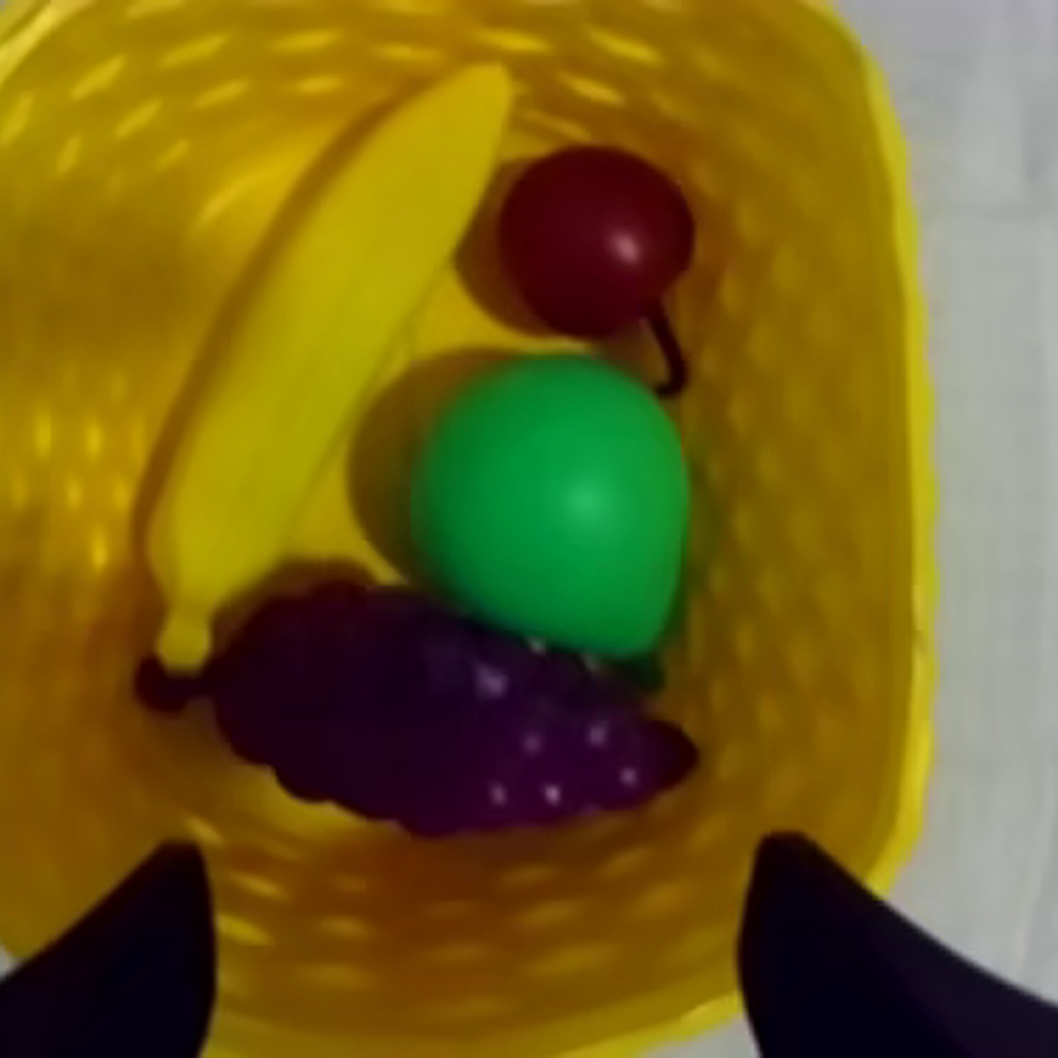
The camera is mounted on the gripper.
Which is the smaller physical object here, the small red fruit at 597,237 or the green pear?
small red fruit

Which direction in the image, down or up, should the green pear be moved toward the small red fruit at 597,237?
up

